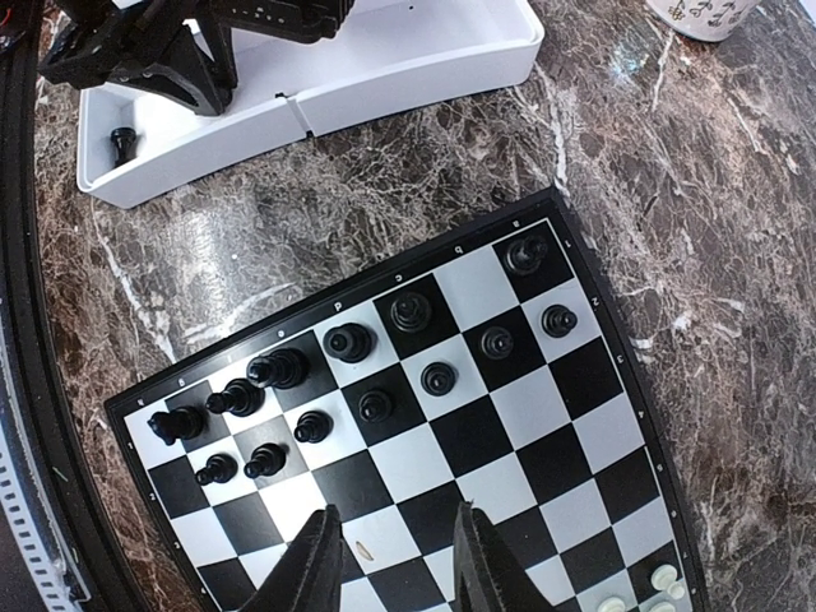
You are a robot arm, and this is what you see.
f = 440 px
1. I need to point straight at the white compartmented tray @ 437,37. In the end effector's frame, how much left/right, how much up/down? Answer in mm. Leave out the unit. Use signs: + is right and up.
[+24, +136]
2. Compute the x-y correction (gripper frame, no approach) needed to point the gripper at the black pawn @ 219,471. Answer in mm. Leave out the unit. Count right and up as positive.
[-89, -71]
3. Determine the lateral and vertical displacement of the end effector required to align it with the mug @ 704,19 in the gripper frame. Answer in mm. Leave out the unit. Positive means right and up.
[+205, +175]
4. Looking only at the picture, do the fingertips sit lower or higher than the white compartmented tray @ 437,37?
lower
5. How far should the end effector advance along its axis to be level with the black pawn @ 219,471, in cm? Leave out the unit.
7.9
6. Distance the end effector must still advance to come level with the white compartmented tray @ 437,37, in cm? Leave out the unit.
21.8
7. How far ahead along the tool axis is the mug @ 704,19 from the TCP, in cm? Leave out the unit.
20.0
